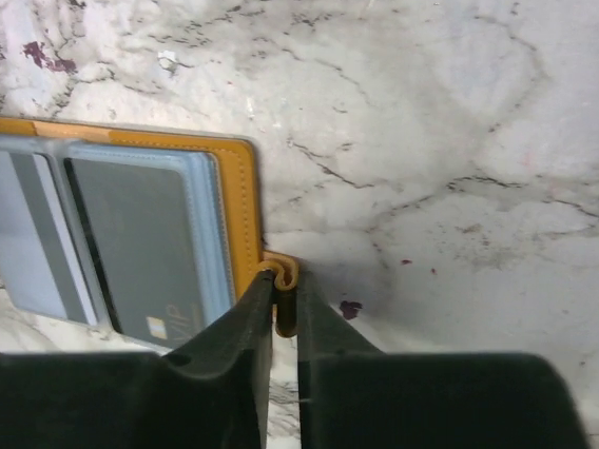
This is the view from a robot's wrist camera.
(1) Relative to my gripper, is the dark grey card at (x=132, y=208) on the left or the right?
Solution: left
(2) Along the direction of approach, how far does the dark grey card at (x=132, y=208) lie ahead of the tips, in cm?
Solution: 2.4 cm
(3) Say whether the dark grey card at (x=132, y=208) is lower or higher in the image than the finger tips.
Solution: higher
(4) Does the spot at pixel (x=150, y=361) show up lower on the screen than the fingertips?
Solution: yes
